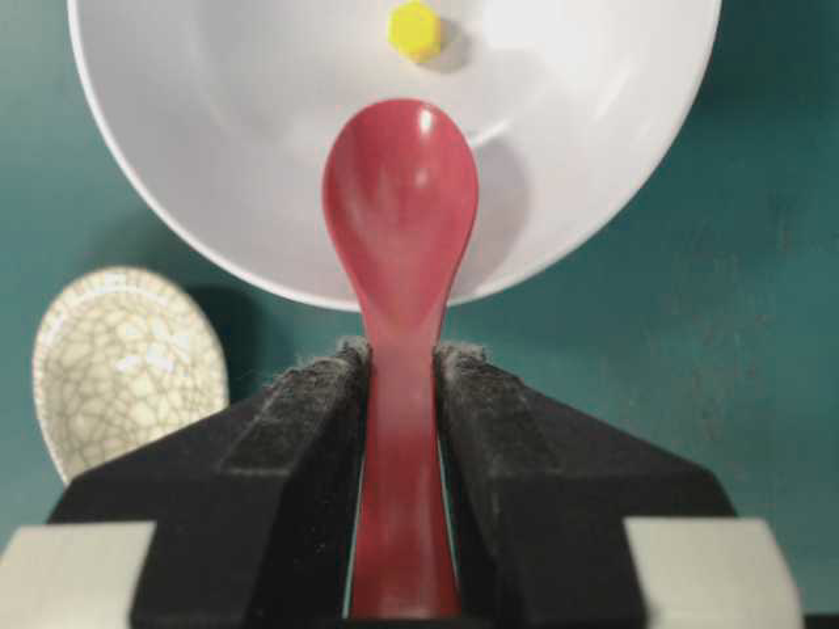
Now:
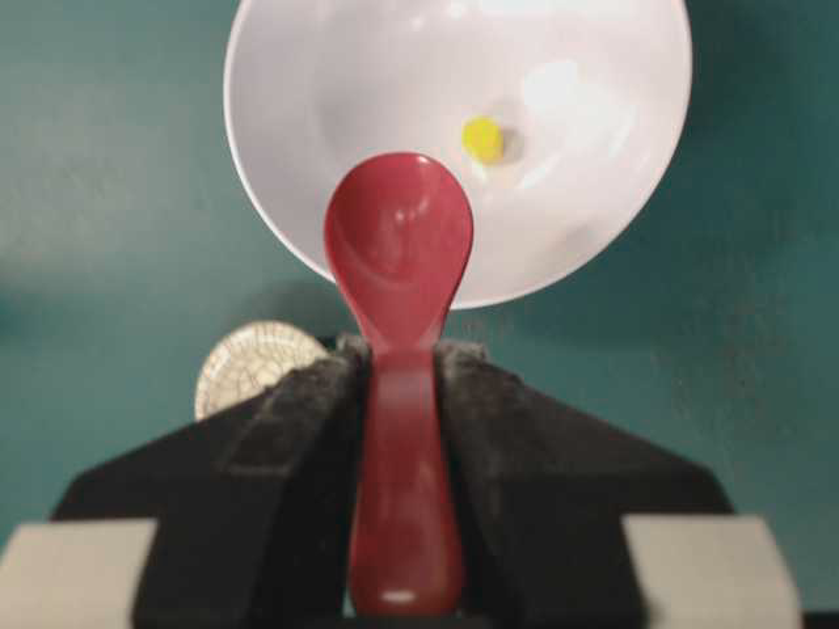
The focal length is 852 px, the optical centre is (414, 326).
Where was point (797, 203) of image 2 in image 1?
[817, 190]
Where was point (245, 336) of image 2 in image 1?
[102, 282]
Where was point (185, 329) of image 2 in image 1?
[35, 251]
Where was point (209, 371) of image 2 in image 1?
[52, 320]
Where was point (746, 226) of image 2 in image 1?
[749, 210]
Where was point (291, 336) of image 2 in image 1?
[161, 290]
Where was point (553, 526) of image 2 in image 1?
on the gripper
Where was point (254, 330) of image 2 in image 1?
[114, 277]
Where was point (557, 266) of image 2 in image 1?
[507, 264]
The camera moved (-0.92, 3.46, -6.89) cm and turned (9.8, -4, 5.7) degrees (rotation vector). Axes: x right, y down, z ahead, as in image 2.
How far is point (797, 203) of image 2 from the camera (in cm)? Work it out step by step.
In image 1: (817, 190)
Lens distortion: small
With the camera's turn undone = (817, 190) rotated by (-9.8, 4, -5.7) degrees = (876, 292)
Shift in y = 292 - 203 = 89 px
Pixels from centre = 292 - 326 = -34 px
Depth = (focal length · move down - pixels from centre · move ahead) / shift = (852 · 3.46 - (-34) · (-6.89)) / 89 = (2947.92 - 234.26) / 89 = 2713.66 / 89 = 30.5 cm
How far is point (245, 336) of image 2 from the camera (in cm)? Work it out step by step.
In image 1: (102, 282)
Lens distortion: small
With the camera's turn undone = (102, 282) rotated by (-9.8, 4, -5.7) degrees = (170, 455)
Shift in y = 455 - 336 = 119 px
Pixels from centre = 455 - 326 = 129 px
Depth = (focal length · move down - pixels from centre · move ahead) / shift = (852 · 3.46 - 129 · (-6.89)) / 119 = (2947.92 - (-888.81)) / 119 = 3836.73 / 119 = 32.2 cm
